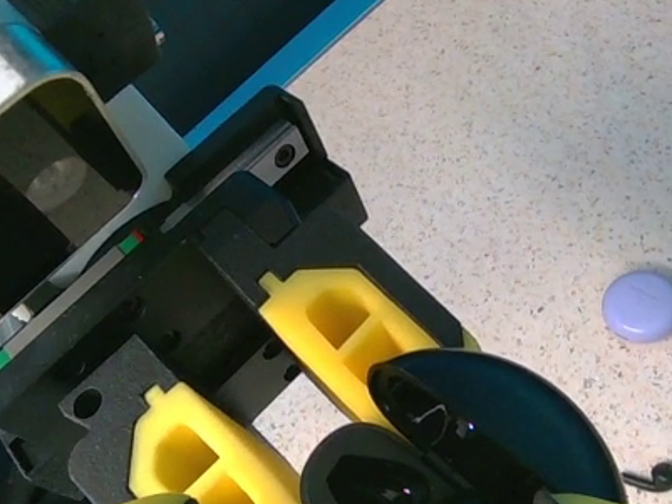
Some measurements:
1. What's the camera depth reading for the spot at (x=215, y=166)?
0.145 meters.
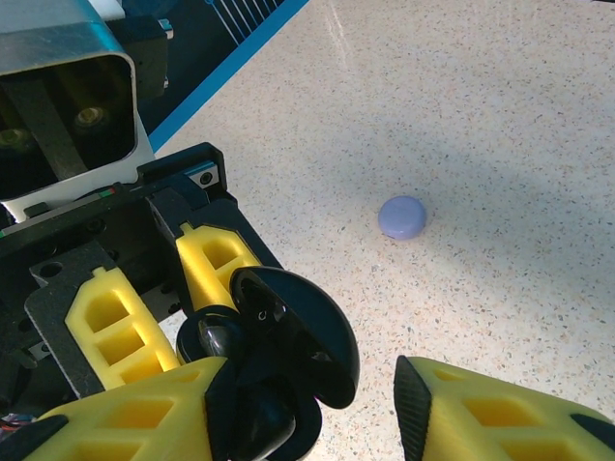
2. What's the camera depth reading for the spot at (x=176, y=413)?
0.063 meters.
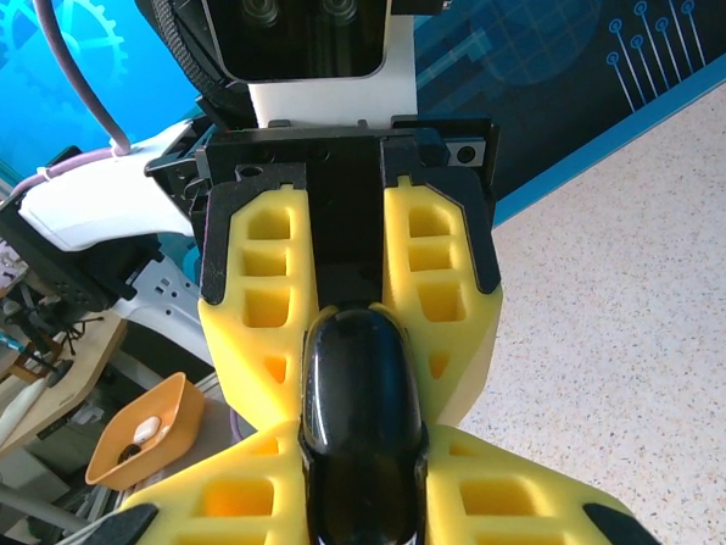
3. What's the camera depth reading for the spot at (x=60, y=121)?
0.669 meters.
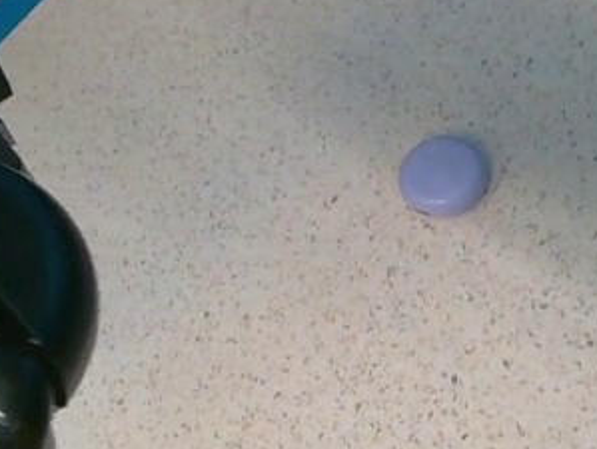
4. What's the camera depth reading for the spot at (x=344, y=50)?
0.538 meters.
